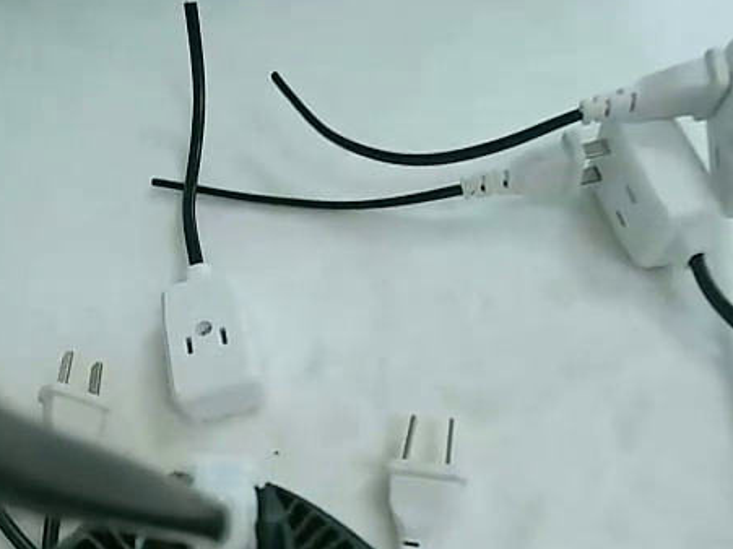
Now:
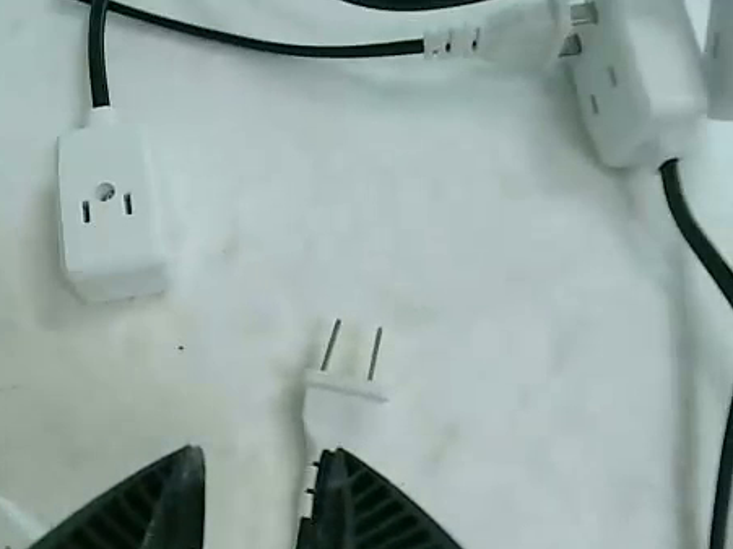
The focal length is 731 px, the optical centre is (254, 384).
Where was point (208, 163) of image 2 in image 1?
[289, 299]
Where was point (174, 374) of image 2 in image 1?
[273, 475]
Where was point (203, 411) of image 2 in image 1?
hidden
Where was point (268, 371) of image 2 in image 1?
[356, 466]
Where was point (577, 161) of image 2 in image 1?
[614, 267]
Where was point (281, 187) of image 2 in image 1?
[353, 312]
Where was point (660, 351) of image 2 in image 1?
[719, 422]
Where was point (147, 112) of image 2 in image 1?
[234, 265]
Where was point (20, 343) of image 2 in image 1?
[138, 460]
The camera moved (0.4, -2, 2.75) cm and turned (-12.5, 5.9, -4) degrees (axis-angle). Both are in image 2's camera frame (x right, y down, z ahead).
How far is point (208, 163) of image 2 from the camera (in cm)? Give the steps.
Match in image 1: (289, 299)
Lens distortion: small
With the camera's turn undone = (289, 299) rotated by (12.5, -5.9, 4) degrees = (225, 131)
Parallax in y = 131 - 163 = -32 px
Pixels from centre = 131 - 384 = -253 px
Depth = (focal length * move down - pixels from centre * move ahead) / parallax = (731 * (-2) - (-253) * 2.75) / (-32) = (-1462 - (-695.75)) / (-32) = -766.25 / (-32) = 23.9 cm
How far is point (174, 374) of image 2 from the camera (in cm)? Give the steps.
Match in image 1: (273, 475)
Lens distortion: small
With the camera's turn undone = (273, 475) rotated by (12.5, -5.9, 4) degrees = (197, 313)
Parallax in y = 313 - 374 = -61 px
Pixels from centre = 313 - 384 = -71 px
Depth = (focal length * move down - pixels from centre * move ahead) / parallax = (731 * (-2) - (-71) * 2.75) / (-61) = (-1462 - (-195.25)) / (-61) = -1266.75 / (-61) = 20.8 cm
